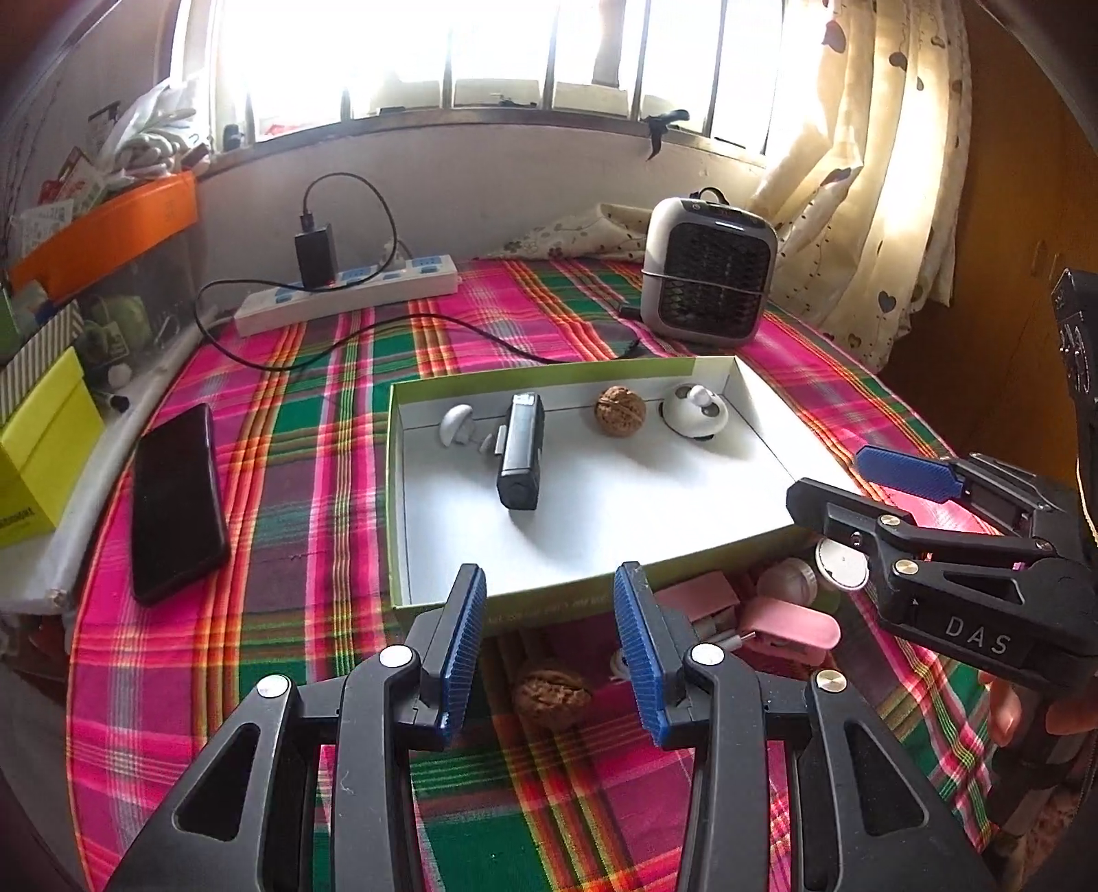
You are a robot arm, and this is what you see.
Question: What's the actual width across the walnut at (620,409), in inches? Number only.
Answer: 1.3

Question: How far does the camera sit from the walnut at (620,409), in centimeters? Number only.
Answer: 24.3

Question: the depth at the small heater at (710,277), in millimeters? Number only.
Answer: 317

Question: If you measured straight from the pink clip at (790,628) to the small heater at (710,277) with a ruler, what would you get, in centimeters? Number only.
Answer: 28.7

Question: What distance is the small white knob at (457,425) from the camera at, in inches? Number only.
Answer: 8.9

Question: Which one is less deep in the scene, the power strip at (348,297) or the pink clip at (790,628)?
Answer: pink clip

